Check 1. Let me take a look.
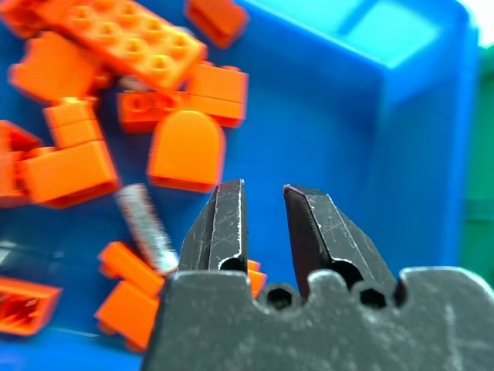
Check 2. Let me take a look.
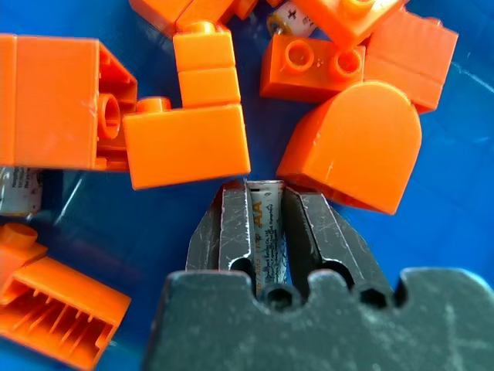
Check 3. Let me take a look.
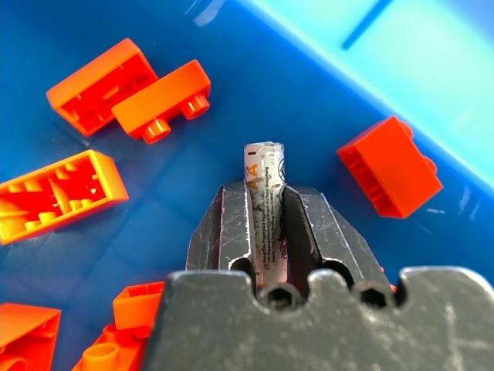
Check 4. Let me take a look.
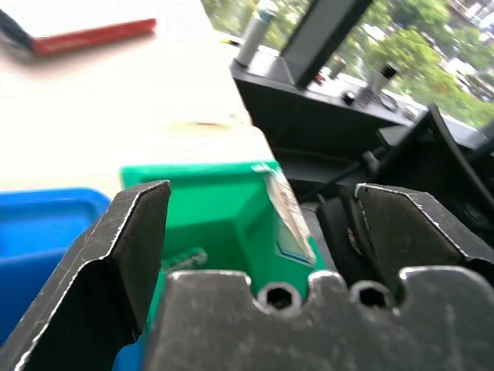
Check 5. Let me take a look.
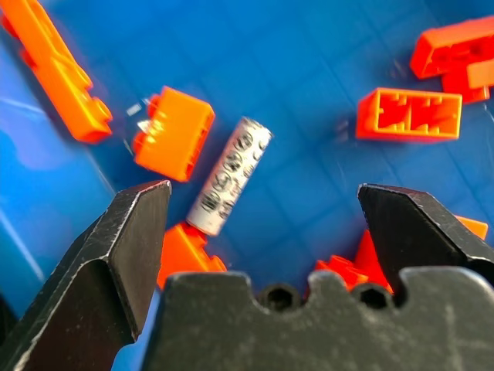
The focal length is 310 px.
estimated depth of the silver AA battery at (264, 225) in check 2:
0.10m
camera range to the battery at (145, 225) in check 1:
0.15m
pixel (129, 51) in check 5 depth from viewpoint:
0.14m
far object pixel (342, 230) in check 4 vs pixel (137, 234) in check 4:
pixel (342, 230) in check 4
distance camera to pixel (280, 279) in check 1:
0.18m
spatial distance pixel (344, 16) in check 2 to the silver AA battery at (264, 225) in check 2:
0.07m
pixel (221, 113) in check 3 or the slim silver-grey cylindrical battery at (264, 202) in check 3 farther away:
pixel (221, 113) in check 3
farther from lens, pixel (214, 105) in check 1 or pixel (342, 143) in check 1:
pixel (342, 143) in check 1
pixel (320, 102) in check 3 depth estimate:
0.12m
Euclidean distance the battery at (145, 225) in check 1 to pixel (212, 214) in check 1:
0.08m
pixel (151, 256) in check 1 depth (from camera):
0.15m
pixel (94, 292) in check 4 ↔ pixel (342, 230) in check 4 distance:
0.90m
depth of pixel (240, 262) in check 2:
0.06m
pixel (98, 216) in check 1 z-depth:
0.15m
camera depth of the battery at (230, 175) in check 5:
0.13m
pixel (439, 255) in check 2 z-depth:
0.14m
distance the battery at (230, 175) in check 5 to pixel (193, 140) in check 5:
0.02m
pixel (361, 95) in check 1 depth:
0.22m
